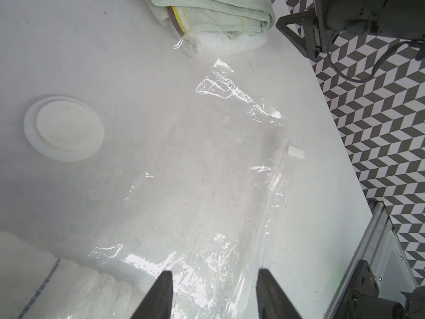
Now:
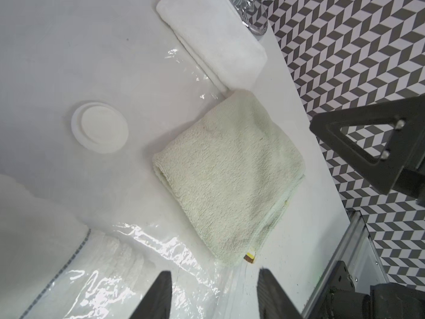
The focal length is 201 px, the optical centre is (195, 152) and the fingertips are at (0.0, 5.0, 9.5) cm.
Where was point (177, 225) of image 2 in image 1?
[174, 239]
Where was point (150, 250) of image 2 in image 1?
[142, 273]
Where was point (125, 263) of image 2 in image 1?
[104, 303]
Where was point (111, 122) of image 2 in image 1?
[79, 120]
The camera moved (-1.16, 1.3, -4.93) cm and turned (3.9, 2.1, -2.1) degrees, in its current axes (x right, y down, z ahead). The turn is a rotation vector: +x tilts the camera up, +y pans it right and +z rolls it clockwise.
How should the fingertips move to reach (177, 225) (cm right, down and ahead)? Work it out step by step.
In image 1: (174, 239)
Lens distortion: small
Without the rotation = (174, 239) rotated by (-3.9, -2.1, 2.1) degrees = (162, 255)
Shift in y = 255 - 225 = 30 px
Pixels from centre = 255 - 152 = 103 px
Depth = (focal length * move down - pixels from centre * move ahead) / shift = (201 * 1.3 - 103 * (-4.93)) / 30 = (261.3 - (-507.79)) / 30 = 769.09 / 30 = 25.6 cm
Right of the camera ≈ -2.3 cm
Down from the camera ≈ 8.7 cm
From the fingertips = (right, down, depth) - fingertips = (-2.3, 8.7, 25.6) - (0.0, 5.0, 9.5) = (-2.3, 3.7, 16.1) cm
Would the fingertips close on that exact spot? no
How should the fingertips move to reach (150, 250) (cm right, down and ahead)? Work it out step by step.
In image 1: (142, 273)
Lens distortion: small
Without the rotation = (142, 273) rotated by (-3.9, -2.1, 2.1) degrees = (127, 292)
Shift in y = 292 - 250 = 42 px
Pixels from centre = 292 - 152 = 140 px
Depth = (focal length * move down - pixels from centre * move ahead) / shift = (201 * 1.3 - 140 * (-4.93)) / 42 = (261.3 - (-690.2)) / 42 = 951.5 / 42 = 22.7 cm
Right of the camera ≈ -5.1 cm
Down from the camera ≈ 10.3 cm
From the fingertips = (right, down, depth) - fingertips = (-5.1, 10.3, 22.7) - (0.0, 5.0, 9.5) = (-5.1, 5.3, 13.2) cm
Would the fingertips close on that exact spot? no
